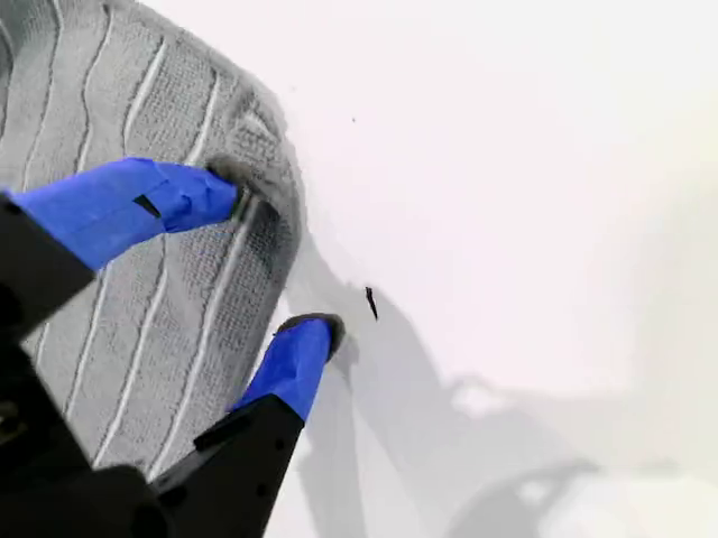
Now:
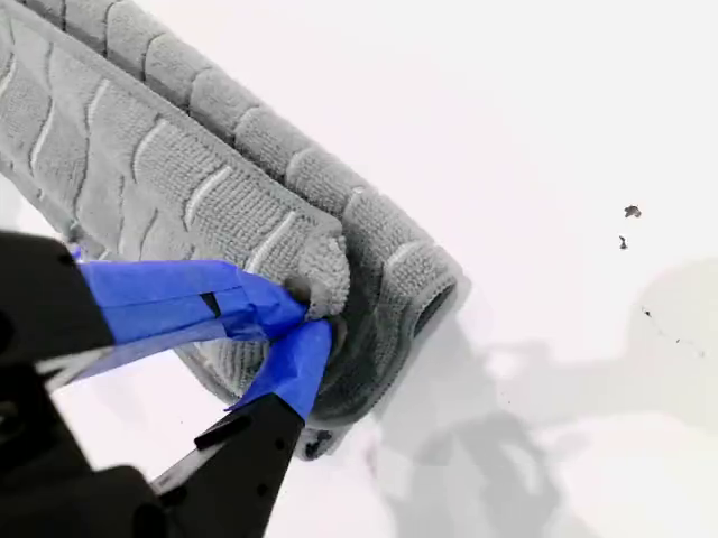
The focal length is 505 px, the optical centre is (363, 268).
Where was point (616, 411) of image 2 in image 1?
out of view
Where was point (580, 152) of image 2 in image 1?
hidden
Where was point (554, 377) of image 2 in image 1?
out of view
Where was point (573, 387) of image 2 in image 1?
out of view
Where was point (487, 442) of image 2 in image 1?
out of view
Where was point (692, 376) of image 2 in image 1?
out of view
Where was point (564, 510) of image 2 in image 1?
out of view
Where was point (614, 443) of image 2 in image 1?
out of view
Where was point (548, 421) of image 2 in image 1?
out of view
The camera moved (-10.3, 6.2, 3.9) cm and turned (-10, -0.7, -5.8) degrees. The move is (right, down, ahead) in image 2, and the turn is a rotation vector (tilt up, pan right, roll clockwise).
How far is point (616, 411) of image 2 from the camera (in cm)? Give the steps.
Match in image 1: out of view, so can't triangulate
Depth ~ 14.4 cm
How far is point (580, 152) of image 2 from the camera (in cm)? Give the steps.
Match in image 1: hidden, so can't triangulate
Depth ~ 13.8 cm
